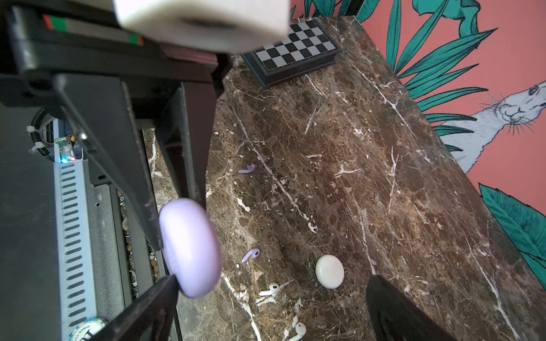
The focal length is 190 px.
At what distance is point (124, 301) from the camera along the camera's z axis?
10.63 inches

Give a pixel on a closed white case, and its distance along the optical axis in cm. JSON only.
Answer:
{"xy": [330, 270], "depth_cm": 32.4}

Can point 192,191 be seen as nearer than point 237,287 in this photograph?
Yes

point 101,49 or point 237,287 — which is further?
point 237,287

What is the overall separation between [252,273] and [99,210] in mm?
262

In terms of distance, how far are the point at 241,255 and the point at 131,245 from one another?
0.17 m

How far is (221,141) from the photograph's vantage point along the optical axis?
391 millimetres

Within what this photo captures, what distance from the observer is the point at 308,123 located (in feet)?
1.49

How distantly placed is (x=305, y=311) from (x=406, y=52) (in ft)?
2.34

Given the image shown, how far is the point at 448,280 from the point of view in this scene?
0.38 meters

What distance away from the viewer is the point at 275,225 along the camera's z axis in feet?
1.16

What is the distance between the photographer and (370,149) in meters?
0.46

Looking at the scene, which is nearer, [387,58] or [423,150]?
[423,150]

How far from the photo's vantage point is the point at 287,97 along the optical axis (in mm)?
469

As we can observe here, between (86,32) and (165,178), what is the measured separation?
29.8cm

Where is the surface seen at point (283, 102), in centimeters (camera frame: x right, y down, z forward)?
(3.1, -16.4, 46.1)

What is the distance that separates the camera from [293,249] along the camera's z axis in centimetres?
34.4

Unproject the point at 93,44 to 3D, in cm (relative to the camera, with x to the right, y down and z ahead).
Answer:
(-7.0, -4.9, 7.6)
